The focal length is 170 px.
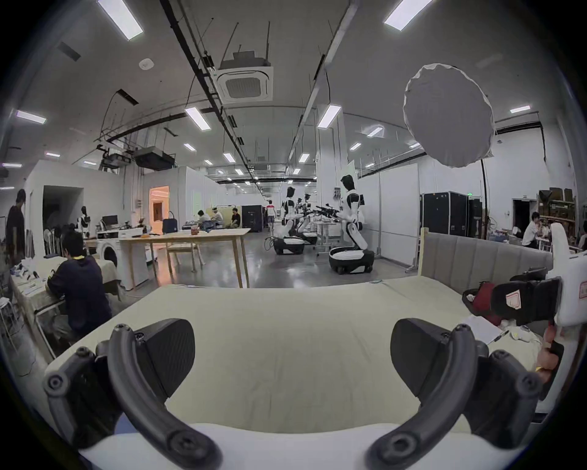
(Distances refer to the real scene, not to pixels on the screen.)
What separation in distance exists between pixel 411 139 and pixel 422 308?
9.330 metres

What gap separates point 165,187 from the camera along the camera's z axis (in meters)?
5.829

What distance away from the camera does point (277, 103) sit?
502.2cm

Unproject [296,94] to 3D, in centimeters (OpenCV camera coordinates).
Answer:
(7.4, -462.6, 447.0)

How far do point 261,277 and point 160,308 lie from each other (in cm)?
194.3

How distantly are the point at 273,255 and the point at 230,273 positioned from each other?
1.324 m

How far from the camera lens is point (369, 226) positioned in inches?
142.20

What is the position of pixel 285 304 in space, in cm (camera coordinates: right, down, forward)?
(-4.6, 37.0, 89.8)

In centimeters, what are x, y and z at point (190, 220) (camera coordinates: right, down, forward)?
(-424.2, -63.8, 628.7)

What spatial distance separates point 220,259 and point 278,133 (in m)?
6.338

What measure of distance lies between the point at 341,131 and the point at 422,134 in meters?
5.503

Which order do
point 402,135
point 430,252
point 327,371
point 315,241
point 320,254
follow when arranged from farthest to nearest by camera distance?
point 402,135
point 315,241
point 320,254
point 430,252
point 327,371

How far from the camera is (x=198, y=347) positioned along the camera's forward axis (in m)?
0.500

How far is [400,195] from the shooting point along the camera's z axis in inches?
104.83

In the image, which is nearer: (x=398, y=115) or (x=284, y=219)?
(x=284, y=219)

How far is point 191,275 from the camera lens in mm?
2586

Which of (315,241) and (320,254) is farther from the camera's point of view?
(315,241)

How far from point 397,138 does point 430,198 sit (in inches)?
208.00

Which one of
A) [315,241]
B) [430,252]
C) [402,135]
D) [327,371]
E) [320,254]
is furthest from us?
[402,135]

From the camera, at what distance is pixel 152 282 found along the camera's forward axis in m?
2.080

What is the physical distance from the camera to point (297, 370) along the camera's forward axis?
0.439 m

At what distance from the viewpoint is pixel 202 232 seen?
2.024 metres

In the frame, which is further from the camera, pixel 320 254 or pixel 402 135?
pixel 402 135
